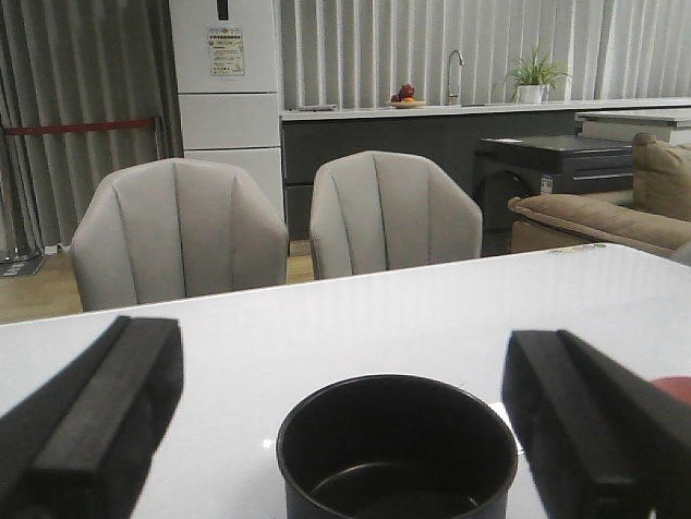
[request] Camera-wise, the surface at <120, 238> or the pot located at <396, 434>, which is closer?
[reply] pot located at <396, 434>
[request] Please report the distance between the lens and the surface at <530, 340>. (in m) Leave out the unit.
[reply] 0.101
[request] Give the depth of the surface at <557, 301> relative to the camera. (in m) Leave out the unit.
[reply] 0.839
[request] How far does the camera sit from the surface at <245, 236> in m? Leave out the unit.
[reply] 1.312
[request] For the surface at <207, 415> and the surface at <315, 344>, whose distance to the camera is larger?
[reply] surface at <315, 344>
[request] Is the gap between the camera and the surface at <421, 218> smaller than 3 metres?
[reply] Yes
